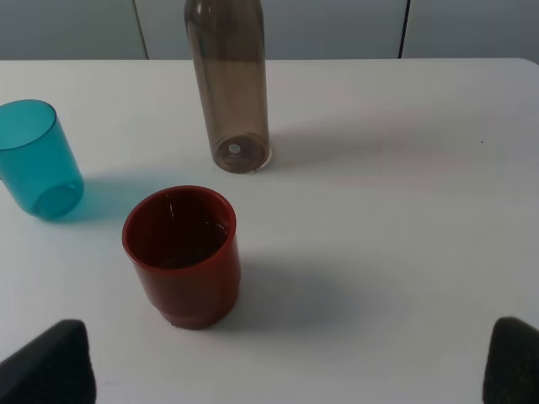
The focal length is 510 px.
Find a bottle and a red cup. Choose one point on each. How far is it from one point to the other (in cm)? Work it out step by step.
Bottle: pixel (225, 29), depth ≈ 40.1 cm
Red cup: pixel (178, 235), depth ≈ 42.2 cm
Difference in the image plane ≈ 16.7 cm
Depth difference = 42.2 - 40.1 = 2.1 cm
Straight-line distance = sqrt(difference in the image plane^2 + depth difference^2) = sqrt(16.7^2 + 2.1^2) = 16.8 cm
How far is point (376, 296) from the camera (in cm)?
42.4
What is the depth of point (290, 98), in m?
0.603
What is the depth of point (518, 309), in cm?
41.5
